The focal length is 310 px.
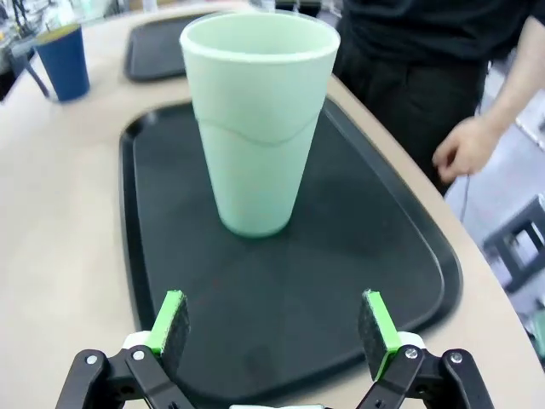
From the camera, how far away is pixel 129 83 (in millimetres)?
425

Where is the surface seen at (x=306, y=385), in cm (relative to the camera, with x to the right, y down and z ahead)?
(2.2, 11.7, 18.4)

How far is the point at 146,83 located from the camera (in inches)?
16.65

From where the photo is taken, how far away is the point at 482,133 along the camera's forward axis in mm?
346

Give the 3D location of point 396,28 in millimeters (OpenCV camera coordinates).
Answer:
(184, -274, 380)

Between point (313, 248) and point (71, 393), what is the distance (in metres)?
0.214

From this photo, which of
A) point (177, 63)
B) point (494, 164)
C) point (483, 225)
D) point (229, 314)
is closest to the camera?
point (229, 314)

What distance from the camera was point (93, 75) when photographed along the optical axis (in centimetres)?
45.3

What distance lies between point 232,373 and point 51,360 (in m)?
0.151

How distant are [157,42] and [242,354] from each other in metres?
0.596

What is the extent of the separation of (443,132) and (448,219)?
8.57 inches

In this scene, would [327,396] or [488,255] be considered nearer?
[327,396]

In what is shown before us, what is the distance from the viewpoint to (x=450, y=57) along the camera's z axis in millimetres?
358

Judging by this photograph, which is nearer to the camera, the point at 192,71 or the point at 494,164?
the point at 192,71

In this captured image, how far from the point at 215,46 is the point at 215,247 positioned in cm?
15.6

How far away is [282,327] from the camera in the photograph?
0.213 m

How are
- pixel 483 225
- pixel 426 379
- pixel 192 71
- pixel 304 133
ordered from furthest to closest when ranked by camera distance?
pixel 483 225, pixel 304 133, pixel 192 71, pixel 426 379

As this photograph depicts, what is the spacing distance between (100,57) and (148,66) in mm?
162

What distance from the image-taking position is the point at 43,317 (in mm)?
200

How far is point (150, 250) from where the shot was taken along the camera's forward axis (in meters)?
0.245

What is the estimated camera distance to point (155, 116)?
350mm

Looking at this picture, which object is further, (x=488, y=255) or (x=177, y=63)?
(x=488, y=255)

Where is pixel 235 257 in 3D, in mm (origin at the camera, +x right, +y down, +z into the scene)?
(-31, 37, 246)
